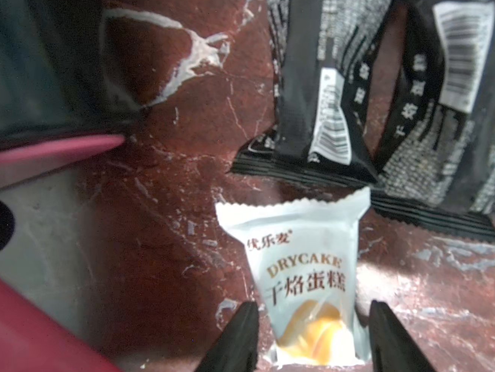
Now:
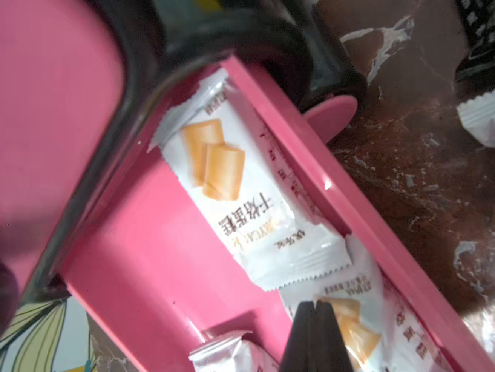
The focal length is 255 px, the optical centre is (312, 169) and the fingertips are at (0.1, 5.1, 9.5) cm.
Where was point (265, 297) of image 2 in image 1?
out of view
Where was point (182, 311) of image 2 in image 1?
out of view
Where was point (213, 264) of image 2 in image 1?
out of view
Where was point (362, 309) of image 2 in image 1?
out of view
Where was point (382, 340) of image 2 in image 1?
out of view
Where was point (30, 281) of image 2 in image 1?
out of view
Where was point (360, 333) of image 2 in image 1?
out of view
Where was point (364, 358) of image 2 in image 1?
out of view
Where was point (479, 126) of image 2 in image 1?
[234, 232]
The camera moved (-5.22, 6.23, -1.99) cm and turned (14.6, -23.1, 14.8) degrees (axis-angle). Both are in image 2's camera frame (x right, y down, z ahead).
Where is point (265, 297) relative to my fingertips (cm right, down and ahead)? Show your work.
Same point in image 1: out of view, so can't triangulate
Depth by eye ≈ 14.2 cm
Right of the camera ≈ -2.6 cm
Down from the camera ≈ 6.7 cm
From the fingertips = (right, down, depth) − fingertips = (-2.6, 6.7, 14.2) − (0.1, 5.1, 9.5) = (-2.7, 1.6, 4.7) cm
Between the fingers? no
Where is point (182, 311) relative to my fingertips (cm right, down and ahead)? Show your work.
Same point in image 1: out of view, so can't triangulate
Depth by eye ≈ 16.8 cm
Right of the camera ≈ -8.6 cm
Down from the camera ≈ 8.7 cm
From the fingertips = (right, down, depth) − fingertips = (-8.6, 8.7, 16.8) − (0.1, 5.1, 9.5) = (-8.7, 3.6, 7.3) cm
Between the fingers? no
